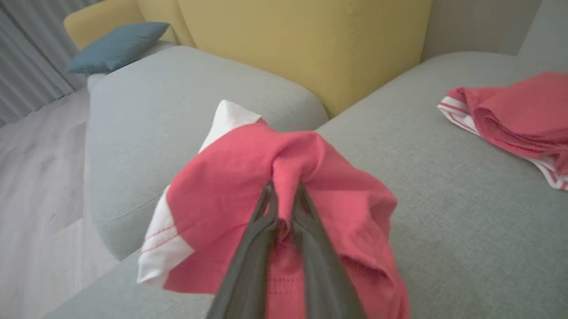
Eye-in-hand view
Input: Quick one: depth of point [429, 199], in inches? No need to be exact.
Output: 8
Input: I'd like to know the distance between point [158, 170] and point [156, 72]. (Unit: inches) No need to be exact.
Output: 25
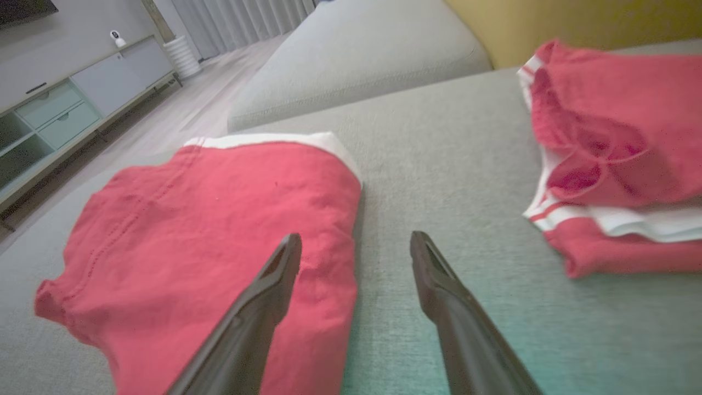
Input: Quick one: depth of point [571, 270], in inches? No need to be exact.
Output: 5
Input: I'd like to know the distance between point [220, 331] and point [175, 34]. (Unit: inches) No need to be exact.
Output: 160
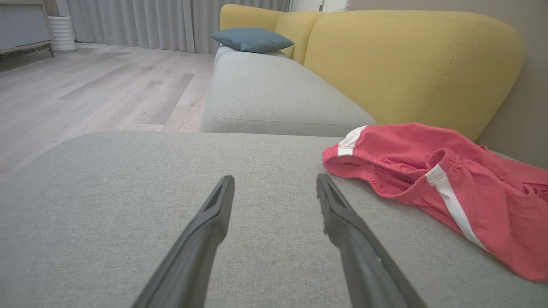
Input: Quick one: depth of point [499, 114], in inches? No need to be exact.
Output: 25
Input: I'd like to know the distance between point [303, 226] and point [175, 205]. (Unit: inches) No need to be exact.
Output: 6
